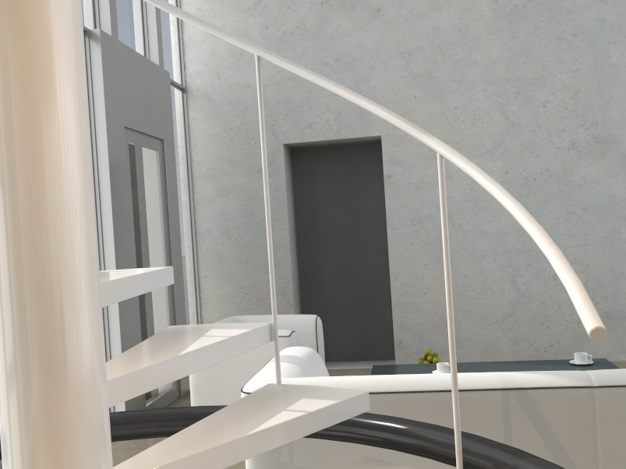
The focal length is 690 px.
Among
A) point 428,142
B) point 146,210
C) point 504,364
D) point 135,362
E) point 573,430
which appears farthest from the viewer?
point 146,210

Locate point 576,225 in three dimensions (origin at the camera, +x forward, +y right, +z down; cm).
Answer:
(604, 227, -8)

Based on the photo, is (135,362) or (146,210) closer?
(135,362)

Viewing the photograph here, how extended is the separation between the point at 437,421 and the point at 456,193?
12.7ft

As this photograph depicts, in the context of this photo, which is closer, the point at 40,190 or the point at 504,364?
the point at 40,190

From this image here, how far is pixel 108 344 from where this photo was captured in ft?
14.8

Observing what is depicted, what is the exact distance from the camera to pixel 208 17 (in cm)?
646

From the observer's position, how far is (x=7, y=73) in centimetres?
121

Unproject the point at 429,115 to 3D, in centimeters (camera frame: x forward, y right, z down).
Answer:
(620, 103, -106)

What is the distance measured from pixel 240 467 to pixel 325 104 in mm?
3567

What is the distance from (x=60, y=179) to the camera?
1235 mm

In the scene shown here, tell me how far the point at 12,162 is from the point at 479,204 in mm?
5332

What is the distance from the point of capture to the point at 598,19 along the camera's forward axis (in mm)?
5992

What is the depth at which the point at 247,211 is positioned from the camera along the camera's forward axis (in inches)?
253

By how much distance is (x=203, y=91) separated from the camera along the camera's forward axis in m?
6.48

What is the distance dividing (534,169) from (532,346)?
1.54m

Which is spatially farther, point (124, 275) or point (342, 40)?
point (342, 40)

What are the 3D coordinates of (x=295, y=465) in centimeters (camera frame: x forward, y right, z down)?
(261, -7, 87)

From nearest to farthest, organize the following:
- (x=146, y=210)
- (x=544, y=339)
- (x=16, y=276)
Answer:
1. (x=16, y=276)
2. (x=146, y=210)
3. (x=544, y=339)

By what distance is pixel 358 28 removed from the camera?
6272mm

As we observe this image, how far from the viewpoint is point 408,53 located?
6214 mm

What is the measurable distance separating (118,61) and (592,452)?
151 inches

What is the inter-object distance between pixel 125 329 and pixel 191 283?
1.81m
